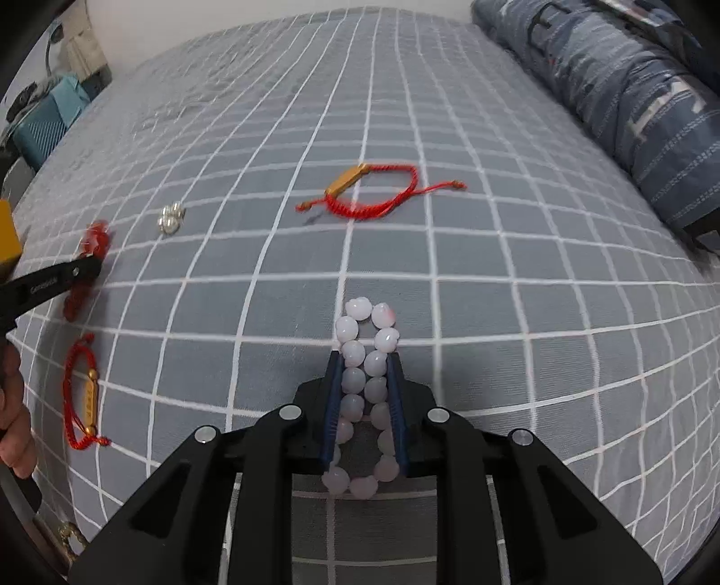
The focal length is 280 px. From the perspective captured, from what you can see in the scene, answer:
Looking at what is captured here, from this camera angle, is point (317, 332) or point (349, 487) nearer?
point (349, 487)

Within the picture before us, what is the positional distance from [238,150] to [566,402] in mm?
321

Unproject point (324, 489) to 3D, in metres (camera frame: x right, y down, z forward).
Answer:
(-0.019, 0.084, 0.096)

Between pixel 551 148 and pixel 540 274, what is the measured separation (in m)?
0.220

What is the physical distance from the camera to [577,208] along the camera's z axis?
0.185 meters

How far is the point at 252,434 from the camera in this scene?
62 millimetres

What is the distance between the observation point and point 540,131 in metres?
0.270

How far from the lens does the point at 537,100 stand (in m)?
0.340

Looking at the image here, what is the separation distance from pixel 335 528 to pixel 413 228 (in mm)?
168

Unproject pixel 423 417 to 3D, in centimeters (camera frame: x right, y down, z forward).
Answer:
(1.6, 3.6, 7.3)

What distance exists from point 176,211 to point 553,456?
0.825 feet

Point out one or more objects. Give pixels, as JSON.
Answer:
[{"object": "pale pink bead bracelet", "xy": [365, 342]}]

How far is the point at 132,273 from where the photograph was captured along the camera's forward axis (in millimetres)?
147

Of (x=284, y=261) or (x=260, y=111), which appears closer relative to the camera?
(x=284, y=261)

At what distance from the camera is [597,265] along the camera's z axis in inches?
6.01

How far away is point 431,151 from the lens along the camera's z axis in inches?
8.48

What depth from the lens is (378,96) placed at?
0.286m

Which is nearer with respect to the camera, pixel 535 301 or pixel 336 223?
pixel 535 301
